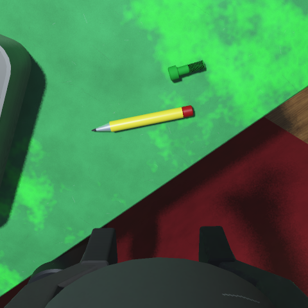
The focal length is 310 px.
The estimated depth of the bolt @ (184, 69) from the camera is 13.3 in.
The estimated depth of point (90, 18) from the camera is 13.0 in.
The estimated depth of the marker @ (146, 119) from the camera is 14.0 in.
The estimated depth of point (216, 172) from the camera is 38.8 in.
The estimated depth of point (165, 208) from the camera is 39.7 in.
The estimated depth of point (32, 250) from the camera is 16.8 in.
